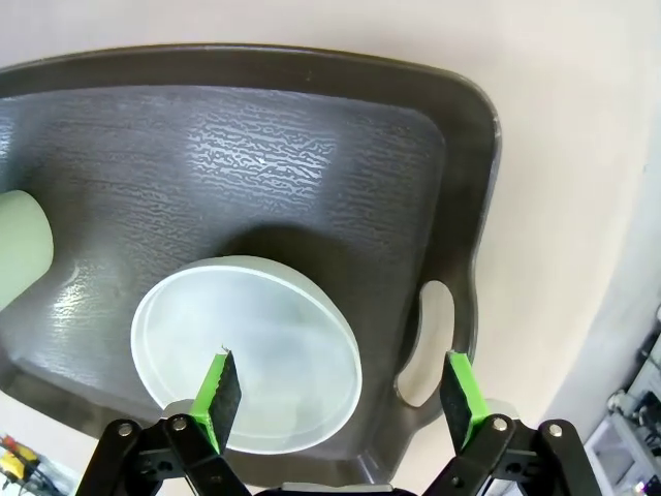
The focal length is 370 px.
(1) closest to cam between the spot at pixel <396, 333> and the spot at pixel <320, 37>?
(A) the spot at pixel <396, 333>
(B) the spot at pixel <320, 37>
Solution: (B)
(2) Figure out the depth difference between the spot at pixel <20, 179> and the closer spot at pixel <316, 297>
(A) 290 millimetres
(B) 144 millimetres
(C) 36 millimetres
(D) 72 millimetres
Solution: (C)
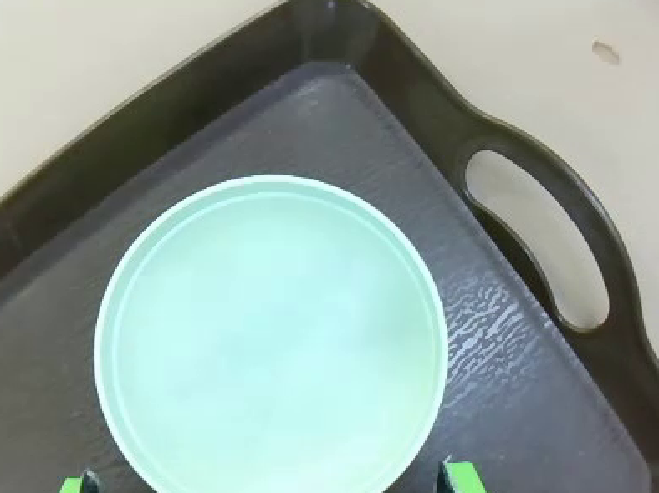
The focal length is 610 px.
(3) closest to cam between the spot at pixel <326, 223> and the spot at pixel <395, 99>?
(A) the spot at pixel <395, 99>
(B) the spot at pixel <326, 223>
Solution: (B)
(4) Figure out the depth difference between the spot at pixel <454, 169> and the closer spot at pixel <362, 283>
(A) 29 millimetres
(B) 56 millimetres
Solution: (B)
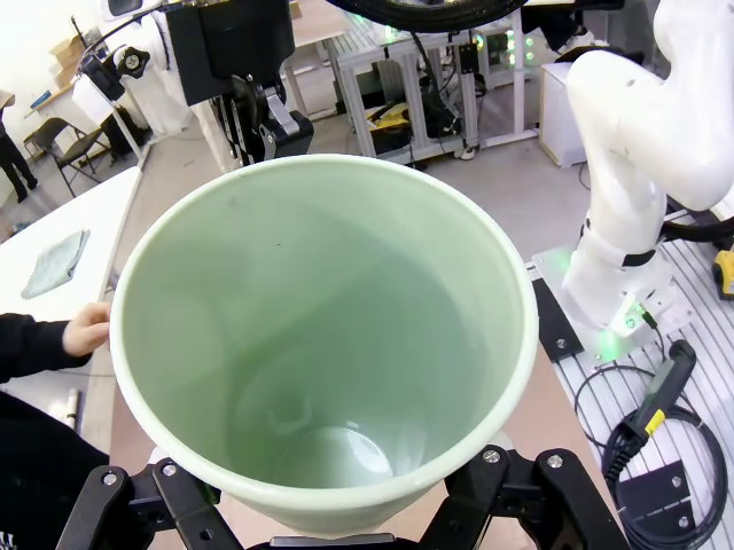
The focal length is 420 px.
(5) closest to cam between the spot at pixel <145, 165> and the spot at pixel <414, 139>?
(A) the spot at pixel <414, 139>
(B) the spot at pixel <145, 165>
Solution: (A)
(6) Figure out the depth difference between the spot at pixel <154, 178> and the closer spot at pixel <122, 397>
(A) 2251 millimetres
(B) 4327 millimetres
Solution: (A)
